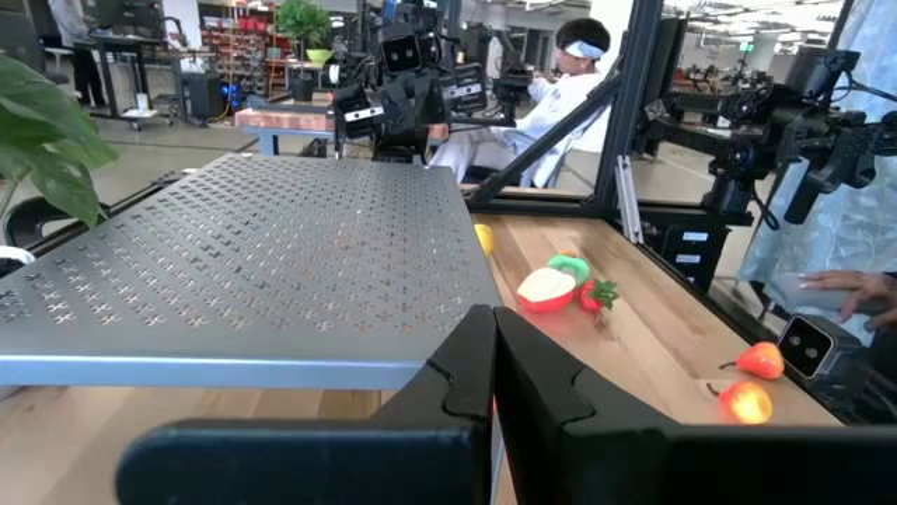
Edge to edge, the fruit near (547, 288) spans 6.0 cm.
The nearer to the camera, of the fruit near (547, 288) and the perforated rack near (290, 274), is the perforated rack.
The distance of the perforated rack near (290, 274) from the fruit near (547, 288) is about 32.6 cm.
